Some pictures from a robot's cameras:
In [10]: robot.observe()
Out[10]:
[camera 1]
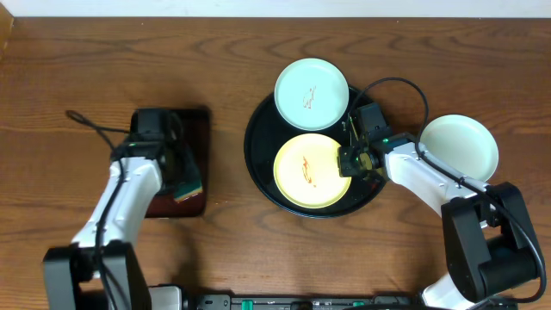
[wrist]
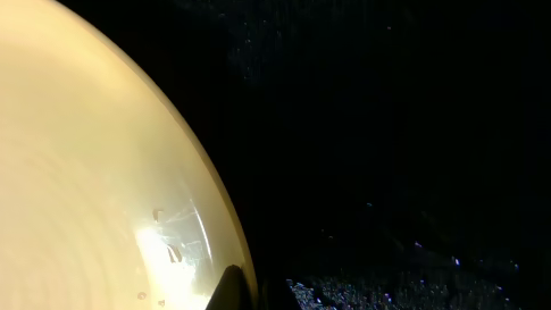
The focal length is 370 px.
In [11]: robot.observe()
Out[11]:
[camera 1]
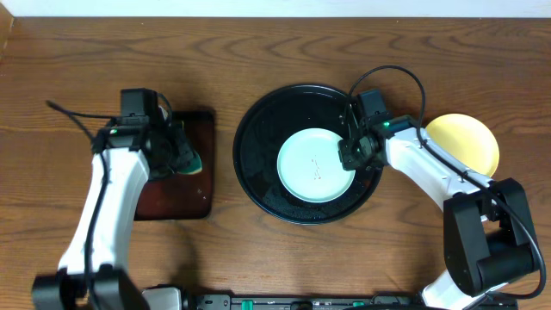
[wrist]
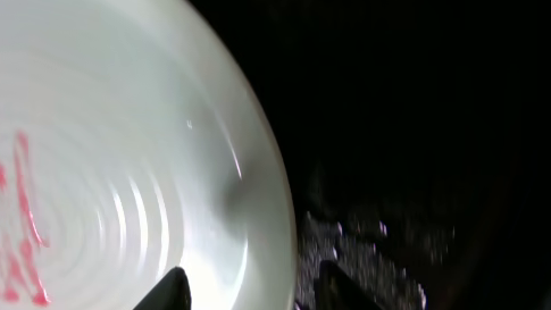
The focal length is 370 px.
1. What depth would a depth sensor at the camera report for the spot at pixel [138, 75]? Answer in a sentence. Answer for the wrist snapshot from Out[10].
It's about 8.9 cm away.
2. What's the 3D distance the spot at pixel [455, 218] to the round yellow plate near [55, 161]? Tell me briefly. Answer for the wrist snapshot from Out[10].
roughly 10.5 cm
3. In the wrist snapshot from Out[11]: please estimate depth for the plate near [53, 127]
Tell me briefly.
Around 11.5 cm.
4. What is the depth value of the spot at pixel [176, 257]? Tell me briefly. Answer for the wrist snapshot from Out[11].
12.4 cm.
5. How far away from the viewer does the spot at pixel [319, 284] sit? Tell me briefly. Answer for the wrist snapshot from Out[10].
10.0 cm, roughly.
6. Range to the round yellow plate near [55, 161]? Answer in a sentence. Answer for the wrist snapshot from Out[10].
I'd estimate 9.5 cm.
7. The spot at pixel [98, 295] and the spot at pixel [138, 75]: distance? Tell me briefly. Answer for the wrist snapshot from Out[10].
Approximately 6.4 cm.
